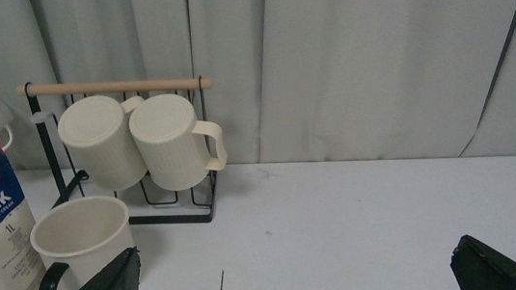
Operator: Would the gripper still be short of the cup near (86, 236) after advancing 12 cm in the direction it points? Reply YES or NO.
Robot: YES
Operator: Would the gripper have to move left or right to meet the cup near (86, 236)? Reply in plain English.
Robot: left
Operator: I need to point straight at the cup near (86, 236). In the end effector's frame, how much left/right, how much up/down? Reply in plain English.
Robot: Shift 19.7 cm left and 22.4 cm down.
